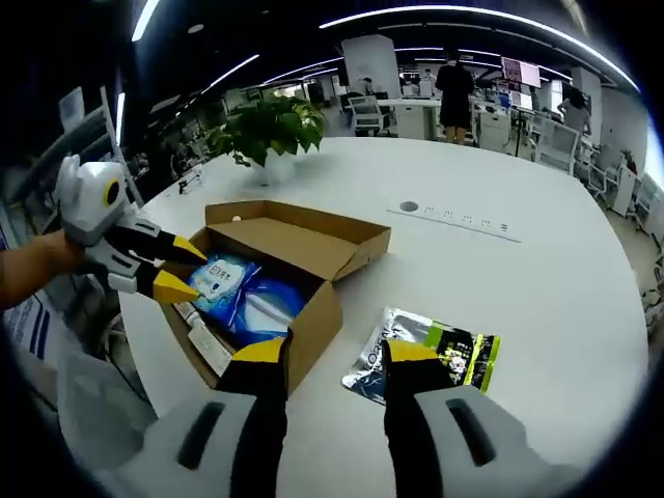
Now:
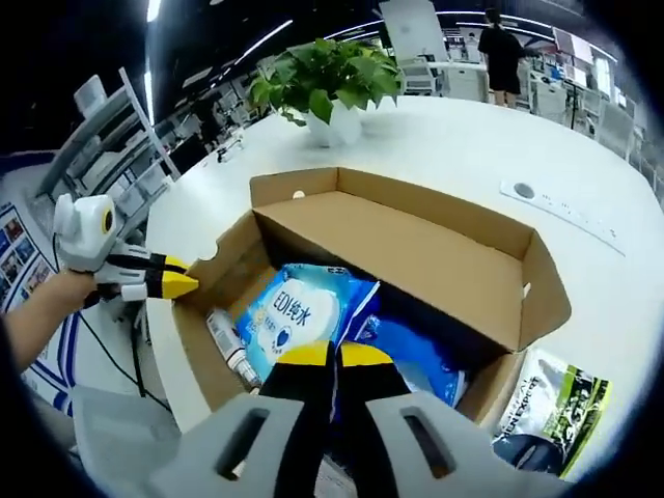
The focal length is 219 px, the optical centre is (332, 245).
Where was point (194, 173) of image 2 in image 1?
[157, 202]
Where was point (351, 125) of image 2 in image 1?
[284, 166]
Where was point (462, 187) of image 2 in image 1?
[356, 209]
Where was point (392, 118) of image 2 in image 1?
[323, 158]
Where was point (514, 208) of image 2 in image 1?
[390, 218]
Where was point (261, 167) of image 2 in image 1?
[215, 197]
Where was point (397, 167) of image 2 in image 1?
[312, 199]
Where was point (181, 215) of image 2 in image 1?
hidden
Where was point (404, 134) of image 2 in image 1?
[326, 172]
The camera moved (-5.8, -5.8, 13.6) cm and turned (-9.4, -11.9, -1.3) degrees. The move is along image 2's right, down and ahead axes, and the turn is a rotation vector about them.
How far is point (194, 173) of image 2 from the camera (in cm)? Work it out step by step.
Same point in image 1: (157, 202)
Lens distortion: too large to triangulate
Depth by eye ≈ 101.5 cm
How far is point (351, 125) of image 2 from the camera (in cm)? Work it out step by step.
Same point in image 1: (284, 166)
Lens distortion: too large to triangulate
Depth by eye ≈ 50.0 cm
